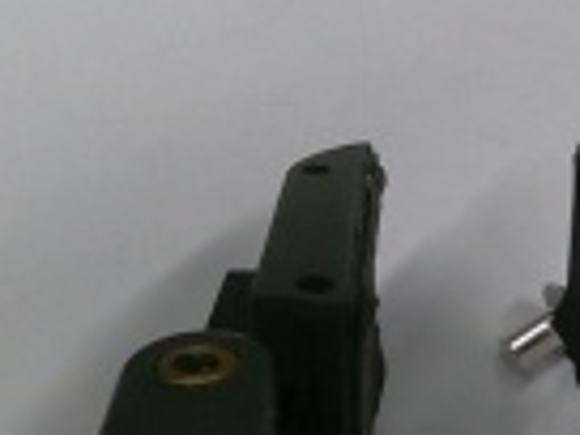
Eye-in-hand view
Camera-to-surface at (279, 317) range (centimeters)? Roughly is fine. -> ~7 centimetres.
how far apart the small metal screw at (530, 339) and the surface at (121, 130)
(in centimeters) Roughly is fine. -> ~6 centimetres.
What is the depth value of the small metal screw at (530, 339) (centimeters)? Roughly is fine. -> ~12 centimetres.
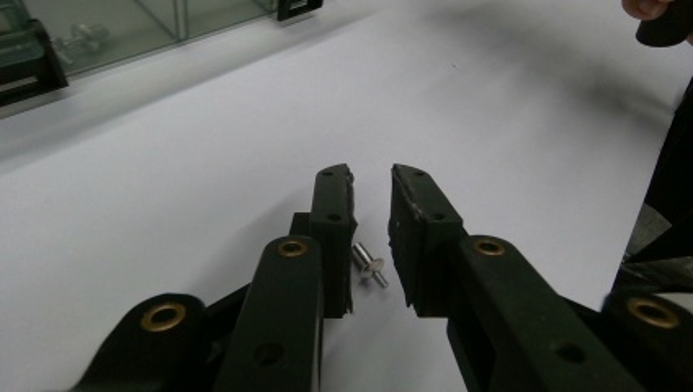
Camera-to-small metal rivet at (368, 263) range (centimeters)? Roughly is fine. -> ~12 centimetres.
how far apart the small metal rivet at (368, 263) and the surface at (538, 28)
(in centimeters) Roughly is fine. -> ~24 centimetres.
What is the depth value of the surface at (393, 368) (centimeters)? Roughly is fine. -> ~11 centimetres.
